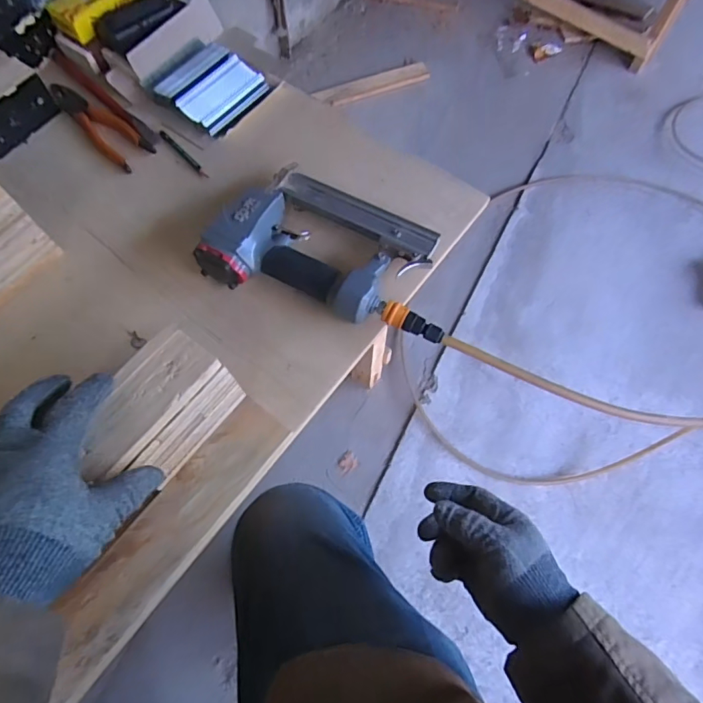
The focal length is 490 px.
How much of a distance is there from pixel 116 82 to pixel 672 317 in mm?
1231

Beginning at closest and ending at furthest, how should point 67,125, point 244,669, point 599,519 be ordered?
point 244,669 → point 67,125 → point 599,519

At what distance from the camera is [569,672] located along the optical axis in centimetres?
35.5

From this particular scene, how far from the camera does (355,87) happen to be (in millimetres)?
1412

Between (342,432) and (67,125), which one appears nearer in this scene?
(67,125)

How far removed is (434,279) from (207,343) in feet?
2.676

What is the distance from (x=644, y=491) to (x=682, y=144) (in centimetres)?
93.0

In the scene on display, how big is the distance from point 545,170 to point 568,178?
0.238 ft

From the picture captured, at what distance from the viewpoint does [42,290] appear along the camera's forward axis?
54.5 cm

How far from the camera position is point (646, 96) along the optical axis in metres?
1.349

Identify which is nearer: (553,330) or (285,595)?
(285,595)

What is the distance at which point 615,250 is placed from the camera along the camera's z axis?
123.1 cm

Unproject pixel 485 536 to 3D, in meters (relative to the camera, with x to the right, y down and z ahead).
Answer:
(0.111, 0.153, 0.402)

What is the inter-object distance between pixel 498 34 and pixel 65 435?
65.74 inches

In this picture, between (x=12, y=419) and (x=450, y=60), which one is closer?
(x=12, y=419)

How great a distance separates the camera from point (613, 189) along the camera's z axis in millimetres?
1285

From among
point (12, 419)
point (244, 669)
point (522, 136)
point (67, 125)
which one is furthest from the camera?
point (522, 136)

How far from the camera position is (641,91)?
4.434ft

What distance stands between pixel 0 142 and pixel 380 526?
89.6cm

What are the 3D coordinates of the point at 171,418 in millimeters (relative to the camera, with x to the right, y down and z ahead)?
(-146, 55, 394)

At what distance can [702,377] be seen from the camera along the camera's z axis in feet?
3.581

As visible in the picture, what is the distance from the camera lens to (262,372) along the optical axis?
0.502 meters

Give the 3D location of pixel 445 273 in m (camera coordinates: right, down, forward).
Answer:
(0.239, -0.198, 1.235)
